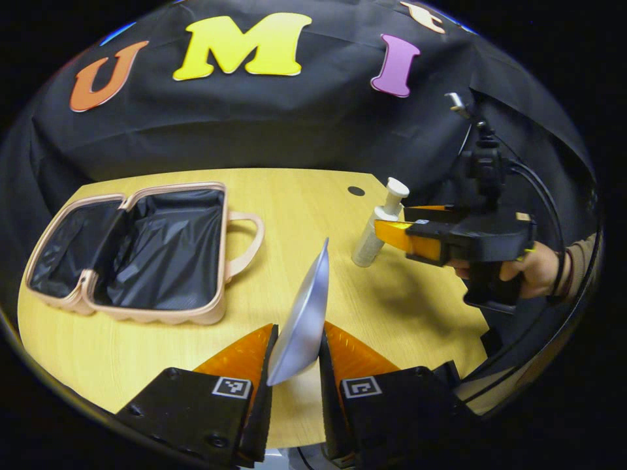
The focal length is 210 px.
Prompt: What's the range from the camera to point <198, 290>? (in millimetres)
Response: Roughly 261 mm

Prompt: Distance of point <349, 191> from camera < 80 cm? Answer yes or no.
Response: Yes

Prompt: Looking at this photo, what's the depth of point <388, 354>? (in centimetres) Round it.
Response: Roughly 26 cm

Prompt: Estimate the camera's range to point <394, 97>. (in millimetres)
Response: Roughly 476 mm

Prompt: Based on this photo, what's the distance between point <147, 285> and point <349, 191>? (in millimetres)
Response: Roughly 557 mm

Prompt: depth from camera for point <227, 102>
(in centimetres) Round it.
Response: Roughly 39 cm

